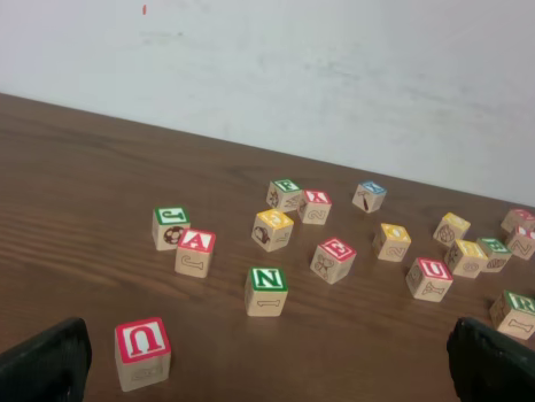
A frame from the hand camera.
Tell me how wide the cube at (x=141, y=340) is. About 1.3in.
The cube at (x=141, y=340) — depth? About 9.4in.
